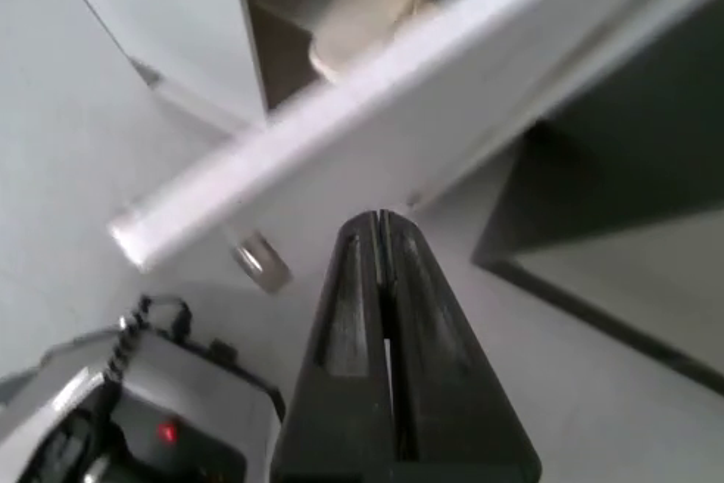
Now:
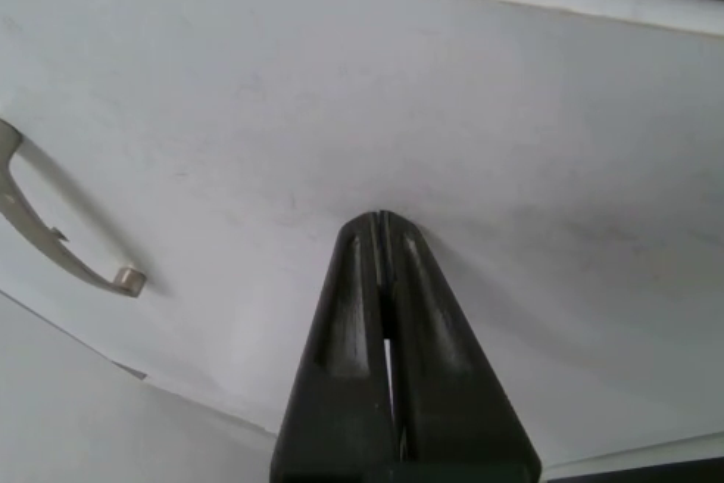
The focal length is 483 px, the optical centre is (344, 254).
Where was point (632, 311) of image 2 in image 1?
out of view
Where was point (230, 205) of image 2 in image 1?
out of view
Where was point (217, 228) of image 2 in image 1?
out of view
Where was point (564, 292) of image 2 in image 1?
out of view
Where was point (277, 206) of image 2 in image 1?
out of view
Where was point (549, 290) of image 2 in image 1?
out of view
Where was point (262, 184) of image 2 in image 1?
out of view
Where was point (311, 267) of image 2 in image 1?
out of view
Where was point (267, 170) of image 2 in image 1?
out of view
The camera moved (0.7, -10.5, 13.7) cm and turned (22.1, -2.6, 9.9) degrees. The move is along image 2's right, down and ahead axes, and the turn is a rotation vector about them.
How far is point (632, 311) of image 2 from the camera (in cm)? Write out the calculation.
Match in image 1: out of view, so can't triangulate
Depth by eye ≈ 17.3 cm
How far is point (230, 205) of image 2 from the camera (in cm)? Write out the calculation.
Match in image 1: out of view, so can't triangulate
Depth by eye ≈ 20.6 cm
